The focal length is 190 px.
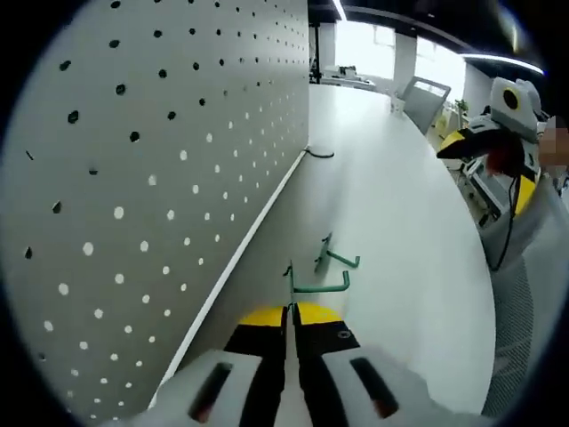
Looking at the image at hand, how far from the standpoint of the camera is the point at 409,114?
0.812 m

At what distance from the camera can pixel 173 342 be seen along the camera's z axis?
0.358ft

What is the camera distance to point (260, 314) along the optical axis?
0.091 meters

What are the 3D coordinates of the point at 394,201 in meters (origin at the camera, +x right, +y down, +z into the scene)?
(0.164, -0.024, 0.252)

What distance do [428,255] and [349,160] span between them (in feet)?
0.747

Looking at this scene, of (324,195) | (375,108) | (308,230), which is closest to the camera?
(308,230)

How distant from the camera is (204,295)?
0.486ft

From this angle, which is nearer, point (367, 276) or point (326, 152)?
point (367, 276)

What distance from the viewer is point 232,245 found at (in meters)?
0.181

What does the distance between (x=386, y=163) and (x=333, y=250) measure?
9.86 inches

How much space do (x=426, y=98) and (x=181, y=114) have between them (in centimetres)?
116.7

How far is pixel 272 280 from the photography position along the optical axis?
17.8 cm

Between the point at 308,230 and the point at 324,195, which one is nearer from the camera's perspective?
the point at 308,230

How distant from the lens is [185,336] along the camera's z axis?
0.124 metres

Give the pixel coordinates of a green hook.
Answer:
(321, 289)

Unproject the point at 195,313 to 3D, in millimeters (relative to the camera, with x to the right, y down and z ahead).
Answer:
(-81, 85, 137)

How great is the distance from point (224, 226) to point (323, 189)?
0.542ft

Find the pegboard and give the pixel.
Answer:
(151, 178)

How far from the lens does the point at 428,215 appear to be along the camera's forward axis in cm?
23.0
